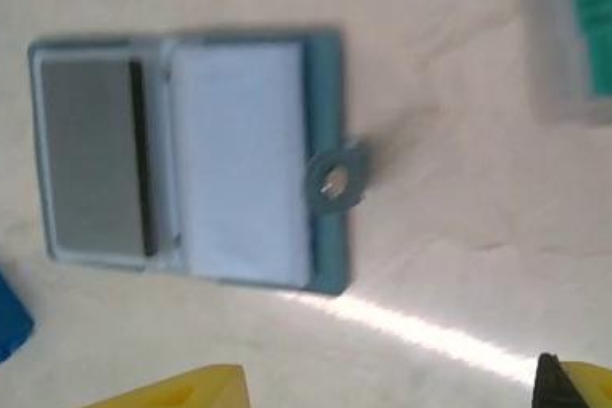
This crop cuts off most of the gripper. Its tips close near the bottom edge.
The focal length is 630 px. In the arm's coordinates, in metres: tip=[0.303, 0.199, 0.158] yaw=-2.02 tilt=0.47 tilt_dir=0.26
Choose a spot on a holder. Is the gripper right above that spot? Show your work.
Holder: at (192, 155)
Spot straight below the gripper: (516, 211)
Offset right in the image ≈ -0.131 m
Offset up in the image ≈ 0.018 m
Image right, in the arm's axes = (cos(yaw), sin(yaw)) = (cos(-2.02), sin(-2.02)) = (-0.434, -0.901)
Image up, in the arm's axes = (-sin(yaw), cos(yaw)) = (0.901, -0.434)
Move = offset right × image right + offset up × image up = -0.131 × (-0.434, -0.901) + 0.018 × (0.901, -0.434) = (0.073, 0.110) m
New position = tip + move = (0.303, 0.199) + (0.073, 0.110) = (0.376, 0.309) m
Distance to move = √(0.073² + 0.110²) = 0.132 m
Lined up (within 0.02 m)? 0.132 ≥ 0.02, so no
